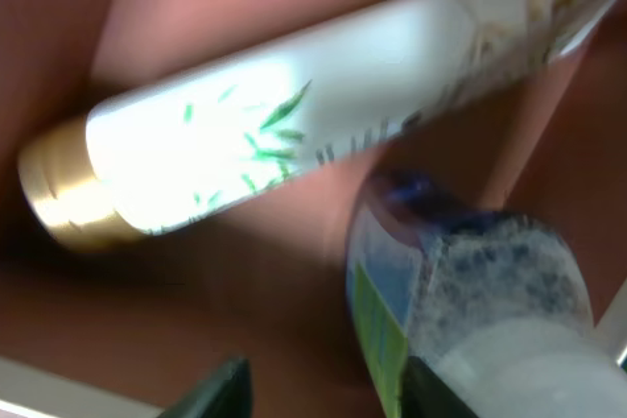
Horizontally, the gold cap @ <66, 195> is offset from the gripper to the left.
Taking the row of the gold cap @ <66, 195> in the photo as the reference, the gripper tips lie below it.
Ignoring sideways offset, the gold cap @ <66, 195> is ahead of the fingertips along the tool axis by 5.7 cm.
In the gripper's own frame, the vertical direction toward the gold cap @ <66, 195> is up.
